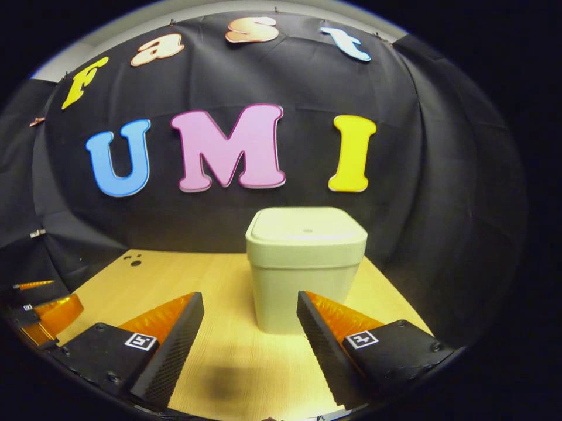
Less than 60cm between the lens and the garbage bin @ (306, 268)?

Yes.

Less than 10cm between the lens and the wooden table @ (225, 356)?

No.

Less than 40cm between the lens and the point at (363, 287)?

No.

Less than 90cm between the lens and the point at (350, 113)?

Yes.

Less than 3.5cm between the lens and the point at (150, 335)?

No.

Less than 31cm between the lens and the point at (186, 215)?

No.

